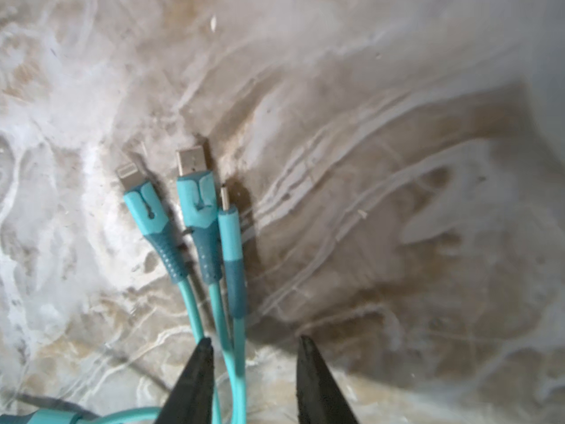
> How far ahead of your fingertips is the teal plug seen at 195,185, counting only the way the gripper faces?
13 millimeters
> You're trying to reach the teal plug seen at 195,185. Move left or right?
left
